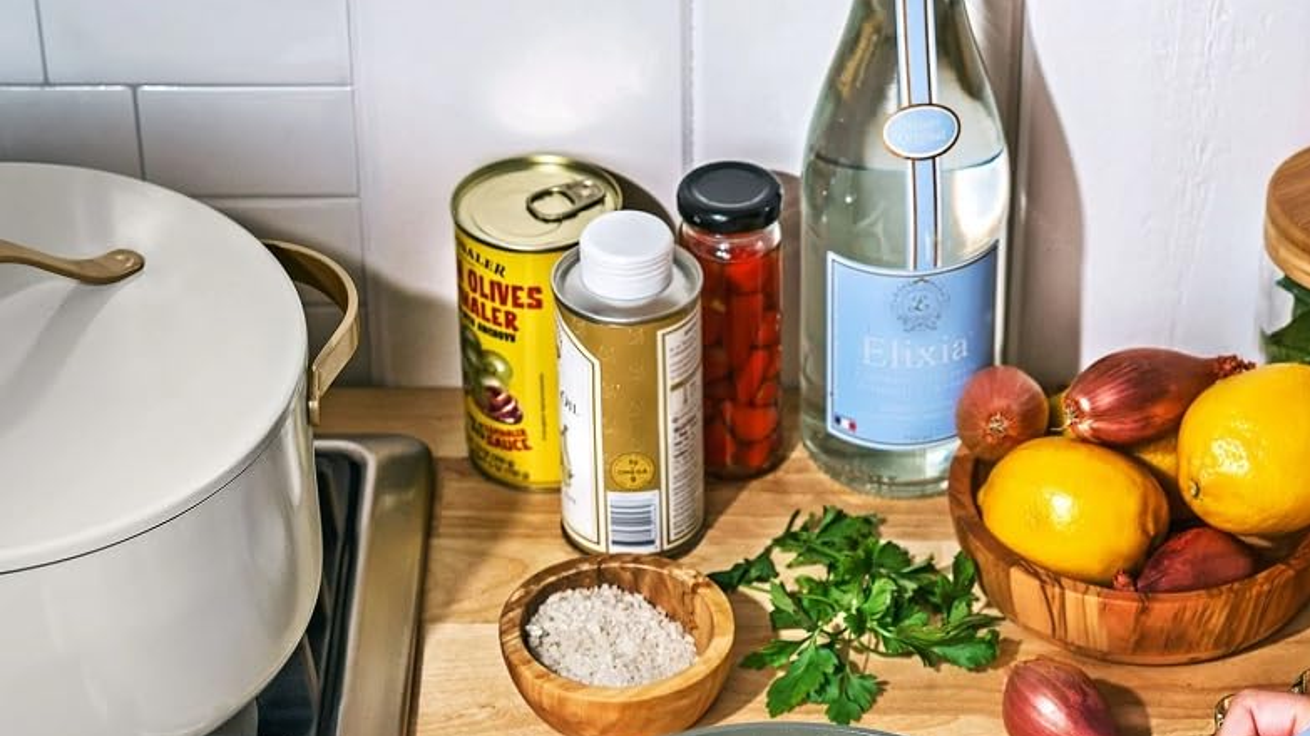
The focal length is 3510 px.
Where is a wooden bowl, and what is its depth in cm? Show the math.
Location: (1130, 609)
Edges: (976, 564), (1292, 614)
Span in pixels = √((1292 - 976)² + (614 - 564)²) = 320 px
Physical span ≈ 12.6 cm
Distance from the camera = focal length · physical span / span in pixels = 3510 · 12.6 / 320 = 138.2 cm
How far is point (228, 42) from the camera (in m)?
1.409
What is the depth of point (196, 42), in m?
1.408
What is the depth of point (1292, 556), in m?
1.392
